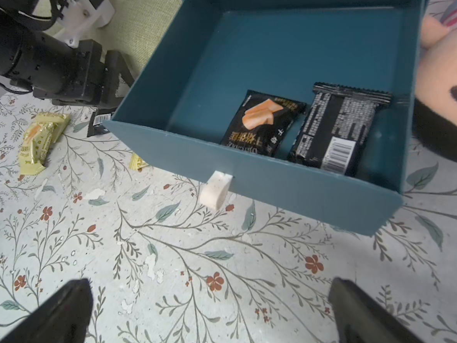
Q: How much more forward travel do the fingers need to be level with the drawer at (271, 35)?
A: approx. 22 cm
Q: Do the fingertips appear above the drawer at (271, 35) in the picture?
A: nope
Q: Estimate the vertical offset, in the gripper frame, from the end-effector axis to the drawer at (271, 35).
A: 7 cm up
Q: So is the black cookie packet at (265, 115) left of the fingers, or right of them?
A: right
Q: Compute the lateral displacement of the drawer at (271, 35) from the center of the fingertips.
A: 6 cm to the right
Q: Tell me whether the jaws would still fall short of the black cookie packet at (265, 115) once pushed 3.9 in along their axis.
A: yep
